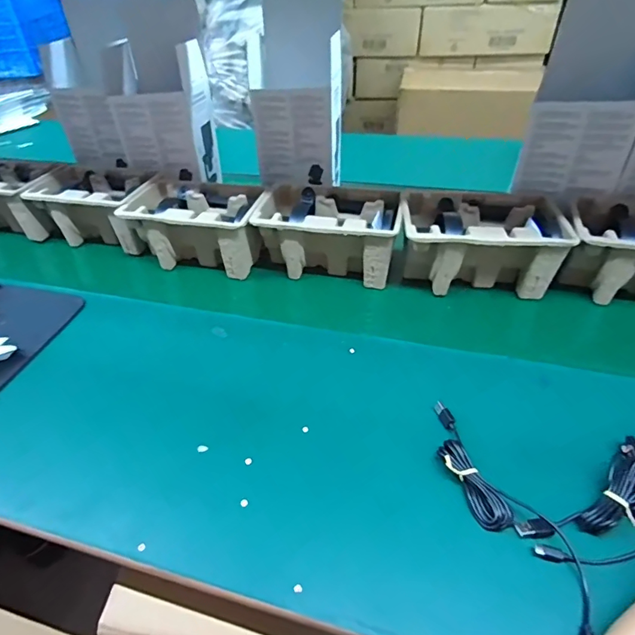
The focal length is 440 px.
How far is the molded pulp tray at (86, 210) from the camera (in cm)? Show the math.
Edge pixels: (21, 196), (144, 251)
True size ≈ 25.9 cm
Apparent size = √((144 − 21)² + (251 − 196)²) = 135 px
Distance from the camera = focal length × true size / apparent size = 440 × 25.9 / 135 = 84.4 cm
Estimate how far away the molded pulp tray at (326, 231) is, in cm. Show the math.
Edge pixels: (250, 220), (398, 236)
True size ≈ 24.1 cm
Apparent size = √((398 − 250)² + (236 − 220)²) = 149 px
Distance from the camera = focal length × true size / apparent size = 440 × 24.1 / 149 = 71.2 cm
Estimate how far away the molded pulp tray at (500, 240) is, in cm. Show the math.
Edge pixels: (404, 237), (577, 243)
True size ≈ 26.6 cm
Apparent size = √((577 − 404)² + (243 − 237)²) = 173 px
Distance from the camera = focal length × true size / apparent size = 440 × 26.6 / 173 = 67.7 cm
